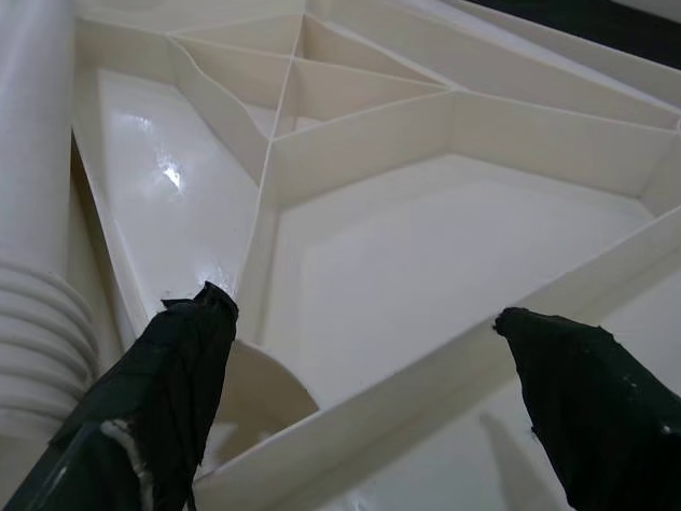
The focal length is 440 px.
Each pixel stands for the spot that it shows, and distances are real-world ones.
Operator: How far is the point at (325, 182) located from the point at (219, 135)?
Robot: The 3D distance between the point at (325, 182) and the point at (219, 135) comes to 6.7 cm.
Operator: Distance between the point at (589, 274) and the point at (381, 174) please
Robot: The segment joining the point at (589, 274) and the point at (381, 174) has a length of 11.4 cm.
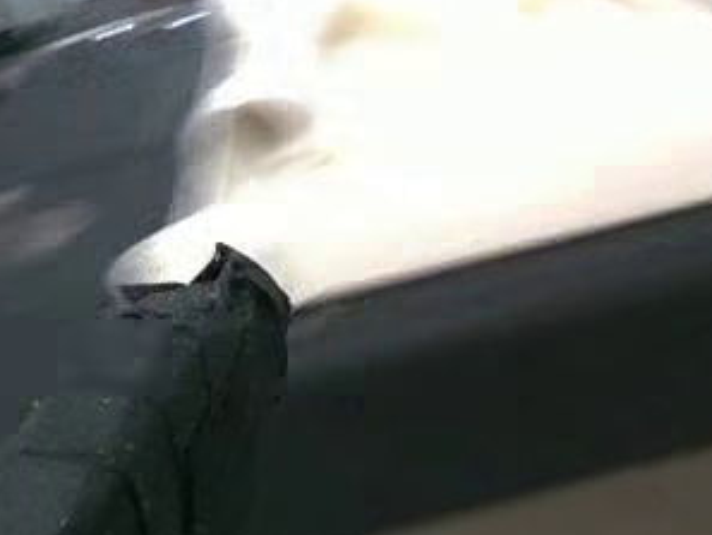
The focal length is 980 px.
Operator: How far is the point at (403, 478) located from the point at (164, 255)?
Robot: The 3D distance between the point at (403, 478) and the point at (164, 255) comes to 14.0 cm.
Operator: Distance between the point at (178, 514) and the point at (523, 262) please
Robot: The segment joining the point at (178, 514) and the point at (523, 262) has a length of 35.8 cm.
